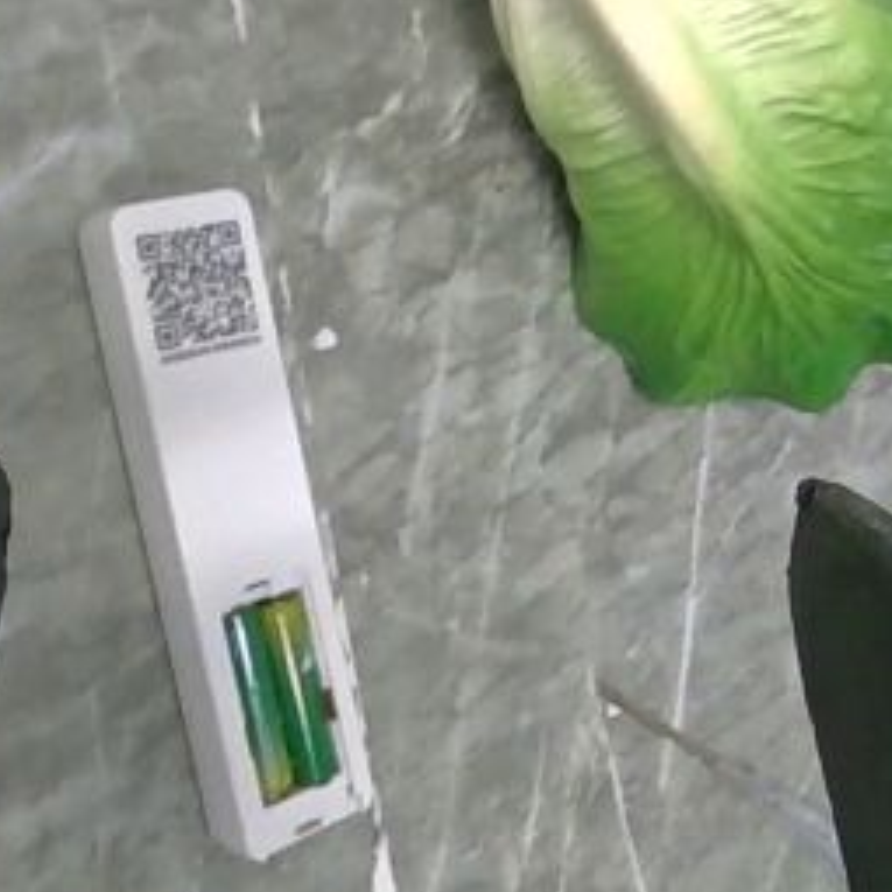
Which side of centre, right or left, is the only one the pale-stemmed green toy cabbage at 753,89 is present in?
right
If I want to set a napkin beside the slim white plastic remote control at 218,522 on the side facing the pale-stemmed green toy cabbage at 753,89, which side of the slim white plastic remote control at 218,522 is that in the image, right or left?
right
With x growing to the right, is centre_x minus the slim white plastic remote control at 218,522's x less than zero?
no
